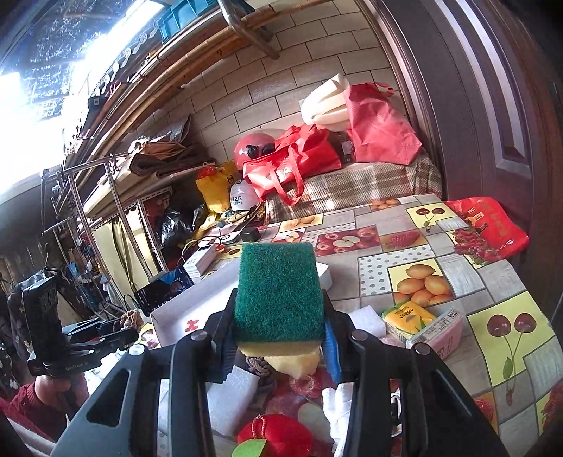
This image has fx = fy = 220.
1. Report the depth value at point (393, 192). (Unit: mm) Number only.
702
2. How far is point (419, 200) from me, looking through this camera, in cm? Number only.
55.4
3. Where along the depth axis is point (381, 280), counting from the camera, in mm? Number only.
347
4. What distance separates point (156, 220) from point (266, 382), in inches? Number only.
50.0
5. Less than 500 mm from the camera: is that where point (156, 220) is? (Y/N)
N
